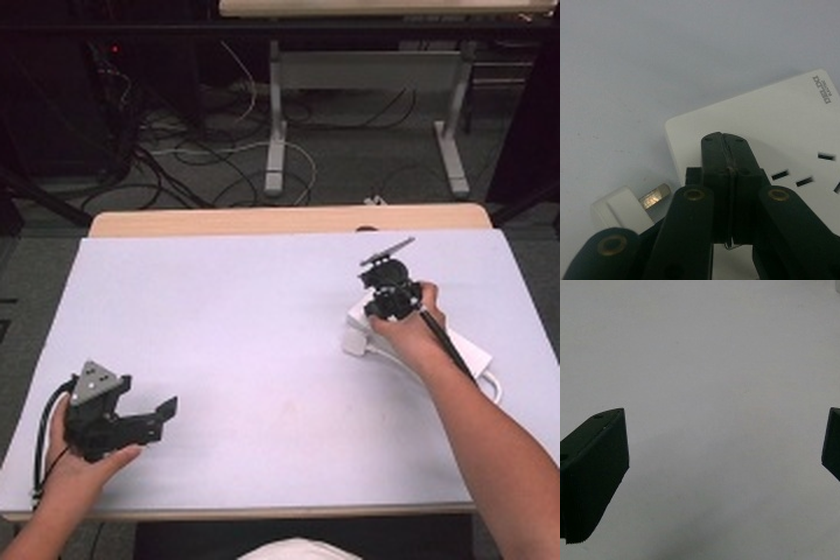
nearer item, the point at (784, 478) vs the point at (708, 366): point at (784, 478)
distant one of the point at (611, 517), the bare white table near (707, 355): bare white table near (707, 355)
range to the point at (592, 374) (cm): 18.7
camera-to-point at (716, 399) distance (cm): 18.3
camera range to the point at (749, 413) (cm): 17.8
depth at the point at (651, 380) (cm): 18.8
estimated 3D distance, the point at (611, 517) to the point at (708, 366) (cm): 12.9
